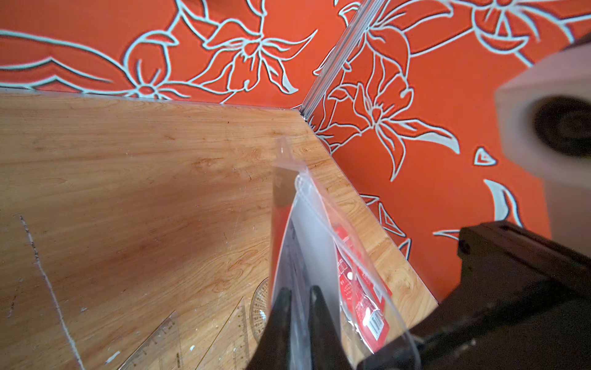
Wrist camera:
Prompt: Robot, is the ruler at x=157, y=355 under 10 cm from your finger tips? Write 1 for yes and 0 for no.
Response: 0

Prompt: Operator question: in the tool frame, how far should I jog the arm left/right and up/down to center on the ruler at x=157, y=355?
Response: left: 14.5 cm, down: 15.7 cm

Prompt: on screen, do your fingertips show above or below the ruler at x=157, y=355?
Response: above

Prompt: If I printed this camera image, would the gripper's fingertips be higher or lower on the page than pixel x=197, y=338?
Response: higher

